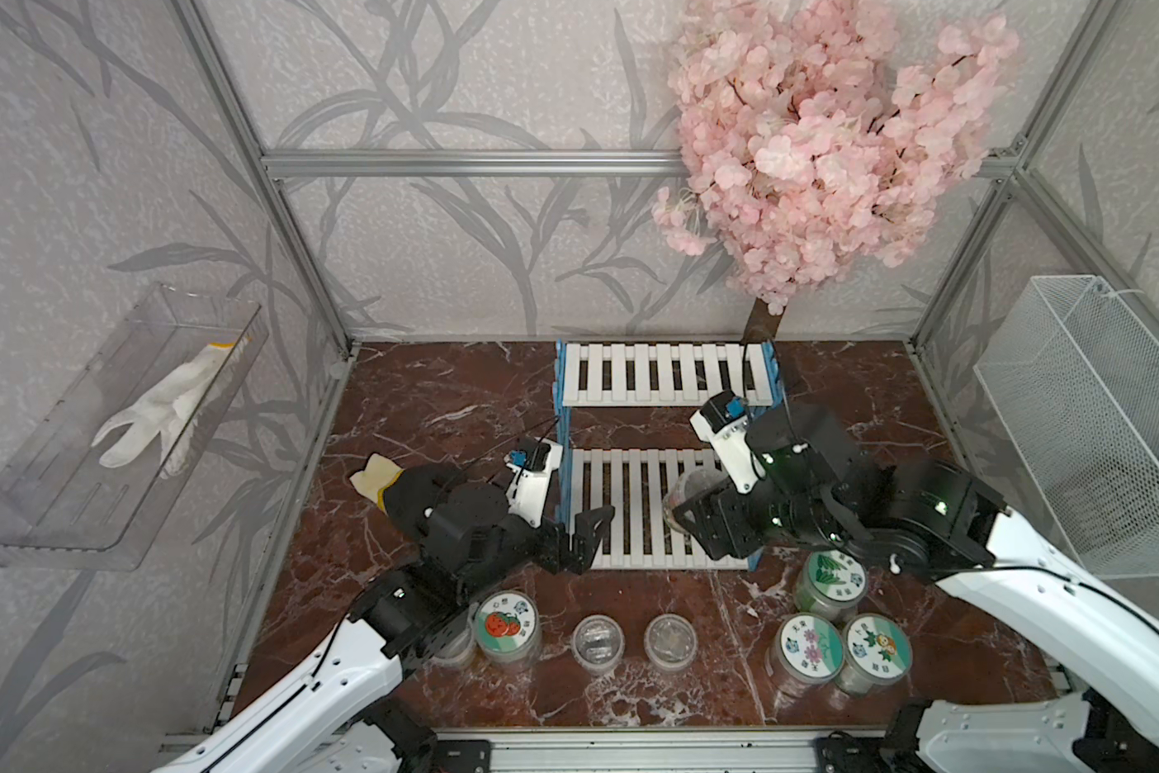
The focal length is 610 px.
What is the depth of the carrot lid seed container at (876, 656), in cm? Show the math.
True size ≈ 8.1 cm
Opposite edges: (843, 649), (910, 664)
Apparent size = √((910 - 843)² + (664 - 649)²) = 69 px
Depth = focal length · true size / apparent size = 610 · 8.1 / 69 = 71.6 cm
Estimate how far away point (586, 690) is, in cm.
81.5
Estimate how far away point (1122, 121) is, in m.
0.800
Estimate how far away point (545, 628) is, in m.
0.866
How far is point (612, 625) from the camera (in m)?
0.811
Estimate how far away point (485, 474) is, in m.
1.034
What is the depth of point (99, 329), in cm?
68.3
